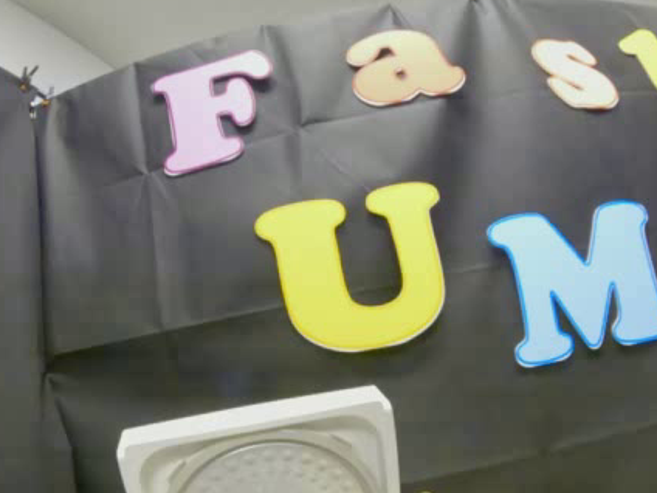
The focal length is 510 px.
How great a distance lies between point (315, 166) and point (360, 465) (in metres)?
0.767

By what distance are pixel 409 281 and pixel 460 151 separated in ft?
1.118

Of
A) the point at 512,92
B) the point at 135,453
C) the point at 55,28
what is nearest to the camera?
the point at 135,453

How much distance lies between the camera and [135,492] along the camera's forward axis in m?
0.378

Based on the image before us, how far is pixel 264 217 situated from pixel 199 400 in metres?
0.448

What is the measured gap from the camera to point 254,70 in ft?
3.887

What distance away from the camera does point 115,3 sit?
95.05 inches

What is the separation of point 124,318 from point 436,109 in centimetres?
85.6

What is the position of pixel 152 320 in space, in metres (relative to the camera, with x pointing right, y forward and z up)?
(-0.370, 0.986, -0.168)

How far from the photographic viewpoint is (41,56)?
87.67 inches

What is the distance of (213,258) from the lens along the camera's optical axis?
3.338ft

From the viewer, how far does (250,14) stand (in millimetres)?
2703

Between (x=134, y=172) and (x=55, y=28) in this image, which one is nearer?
(x=134, y=172)

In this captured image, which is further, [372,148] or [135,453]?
[372,148]

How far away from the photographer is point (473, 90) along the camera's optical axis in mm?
1053

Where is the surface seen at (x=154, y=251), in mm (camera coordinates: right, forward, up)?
(-377, 1038, -3)

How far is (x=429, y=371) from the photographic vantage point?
35.17 inches

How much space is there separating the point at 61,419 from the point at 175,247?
20.39 inches

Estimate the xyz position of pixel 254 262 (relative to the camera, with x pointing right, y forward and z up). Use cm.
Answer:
(-14.9, 100.3, -3.6)

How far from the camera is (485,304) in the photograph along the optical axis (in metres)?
0.915

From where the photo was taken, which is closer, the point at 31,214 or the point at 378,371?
the point at 378,371

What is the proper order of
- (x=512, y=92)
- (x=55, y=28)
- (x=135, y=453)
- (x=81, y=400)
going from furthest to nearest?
(x=55, y=28), (x=512, y=92), (x=81, y=400), (x=135, y=453)

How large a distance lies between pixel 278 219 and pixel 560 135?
65.9cm
